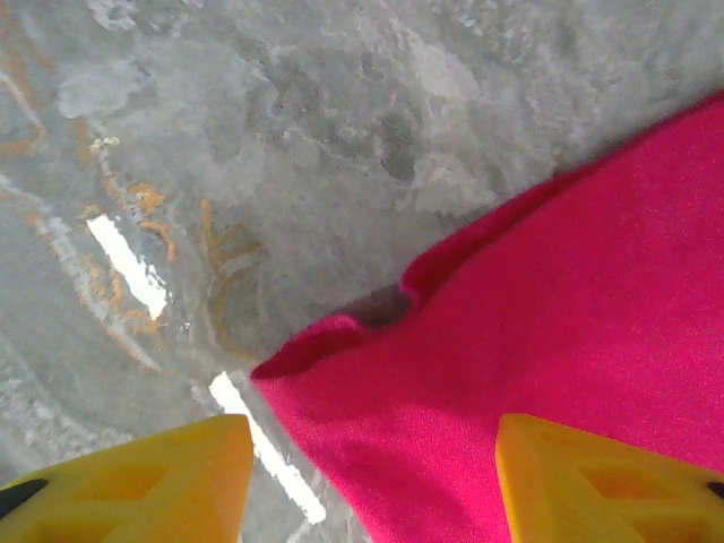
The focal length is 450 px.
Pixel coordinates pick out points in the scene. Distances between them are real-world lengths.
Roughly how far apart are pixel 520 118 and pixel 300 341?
0.231 feet

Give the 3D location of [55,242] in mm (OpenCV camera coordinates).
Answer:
(-66, -6, 94)

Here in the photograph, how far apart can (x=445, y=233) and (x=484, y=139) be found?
2.2 cm

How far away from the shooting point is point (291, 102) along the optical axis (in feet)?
0.293

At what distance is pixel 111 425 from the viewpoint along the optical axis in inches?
4.32

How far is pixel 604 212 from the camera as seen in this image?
101mm

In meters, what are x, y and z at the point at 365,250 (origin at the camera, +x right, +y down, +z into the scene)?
(0.000, -0.005, 0.101)

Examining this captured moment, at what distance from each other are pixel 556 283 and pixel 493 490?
0.195ft

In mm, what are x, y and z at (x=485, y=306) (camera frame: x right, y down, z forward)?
(28, 8, 105)

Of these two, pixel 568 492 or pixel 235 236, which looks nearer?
pixel 568 492

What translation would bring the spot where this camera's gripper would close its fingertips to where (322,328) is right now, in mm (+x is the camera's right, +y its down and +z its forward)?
(-12, -22, 12)

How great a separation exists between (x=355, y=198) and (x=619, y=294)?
0.069 metres

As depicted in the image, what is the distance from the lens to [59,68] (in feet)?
0.272

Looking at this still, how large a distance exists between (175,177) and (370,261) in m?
0.045

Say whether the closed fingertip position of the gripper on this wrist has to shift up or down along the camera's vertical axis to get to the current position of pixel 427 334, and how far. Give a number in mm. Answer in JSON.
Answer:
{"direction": "up", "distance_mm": 21}

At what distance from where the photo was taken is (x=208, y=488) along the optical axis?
7.2 cm

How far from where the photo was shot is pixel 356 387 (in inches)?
4.11

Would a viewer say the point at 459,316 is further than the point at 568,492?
Yes

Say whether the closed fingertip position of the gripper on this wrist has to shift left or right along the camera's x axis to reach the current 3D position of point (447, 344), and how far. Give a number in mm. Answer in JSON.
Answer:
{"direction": "right", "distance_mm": 18}

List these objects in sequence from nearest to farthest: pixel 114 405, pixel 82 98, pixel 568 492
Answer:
pixel 568 492 → pixel 82 98 → pixel 114 405

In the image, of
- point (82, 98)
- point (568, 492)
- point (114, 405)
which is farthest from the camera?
point (114, 405)

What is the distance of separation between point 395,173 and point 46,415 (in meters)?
0.102

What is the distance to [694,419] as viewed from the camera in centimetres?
12.8

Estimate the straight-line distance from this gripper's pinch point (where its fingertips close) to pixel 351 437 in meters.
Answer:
0.017

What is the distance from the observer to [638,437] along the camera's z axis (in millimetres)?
126

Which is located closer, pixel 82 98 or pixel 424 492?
pixel 82 98

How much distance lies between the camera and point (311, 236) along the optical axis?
99 mm
